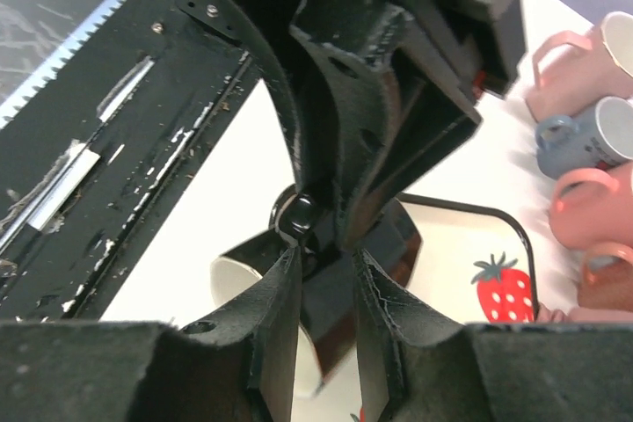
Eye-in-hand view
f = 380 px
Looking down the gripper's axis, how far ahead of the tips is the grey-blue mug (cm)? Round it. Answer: The approach depth from the fingertips to the grey-blue mug is about 20 cm.
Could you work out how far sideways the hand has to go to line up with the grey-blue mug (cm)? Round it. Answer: I need to move sideways to line up with the grey-blue mug, and the move is 26 cm to the right.
